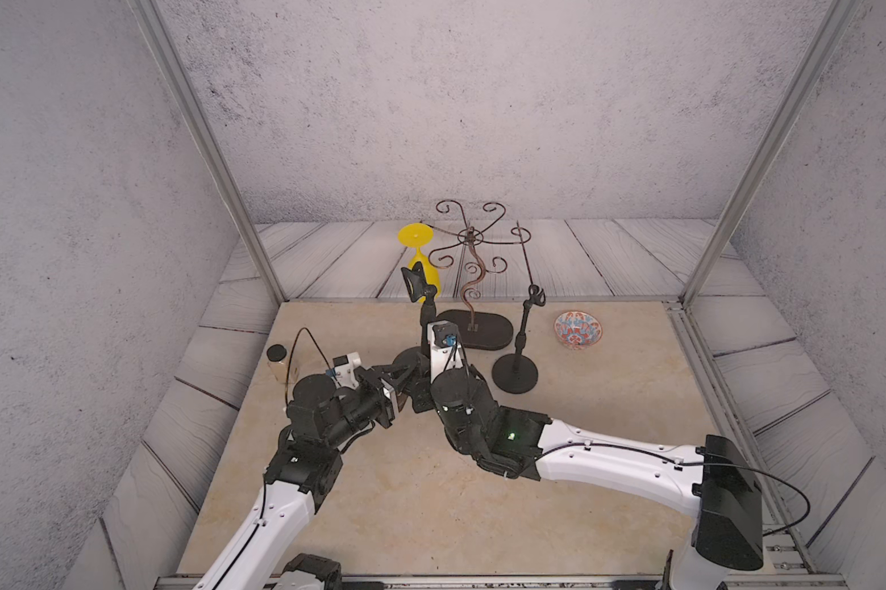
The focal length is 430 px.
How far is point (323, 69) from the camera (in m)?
0.828
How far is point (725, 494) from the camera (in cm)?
42.5
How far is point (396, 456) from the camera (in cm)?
93.4
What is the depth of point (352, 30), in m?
0.777
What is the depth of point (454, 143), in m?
0.936
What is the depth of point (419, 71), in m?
0.830
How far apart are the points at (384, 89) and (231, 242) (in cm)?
51.1
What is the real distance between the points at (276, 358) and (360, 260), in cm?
34.7
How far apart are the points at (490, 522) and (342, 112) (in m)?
0.883
